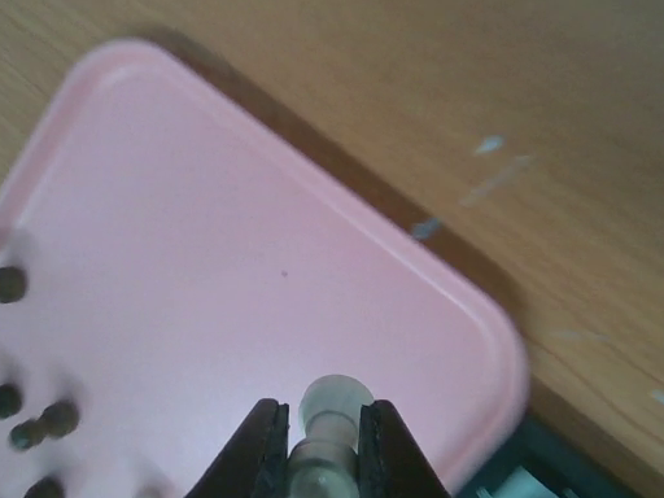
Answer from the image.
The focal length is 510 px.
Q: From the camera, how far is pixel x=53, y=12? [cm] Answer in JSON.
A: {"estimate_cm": 22.7}
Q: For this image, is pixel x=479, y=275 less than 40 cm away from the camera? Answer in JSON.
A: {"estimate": true}
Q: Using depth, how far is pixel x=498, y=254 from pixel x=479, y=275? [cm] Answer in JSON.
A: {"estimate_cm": 1.0}
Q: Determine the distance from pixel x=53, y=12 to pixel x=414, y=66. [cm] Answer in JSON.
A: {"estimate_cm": 16.7}
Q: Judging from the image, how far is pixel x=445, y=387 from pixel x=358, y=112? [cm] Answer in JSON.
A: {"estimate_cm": 10.9}
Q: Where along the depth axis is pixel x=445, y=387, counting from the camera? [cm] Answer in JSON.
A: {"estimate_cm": 18.9}
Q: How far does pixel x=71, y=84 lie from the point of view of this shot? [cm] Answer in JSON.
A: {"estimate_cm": 21.1}
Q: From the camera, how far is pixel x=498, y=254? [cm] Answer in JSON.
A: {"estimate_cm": 18.5}
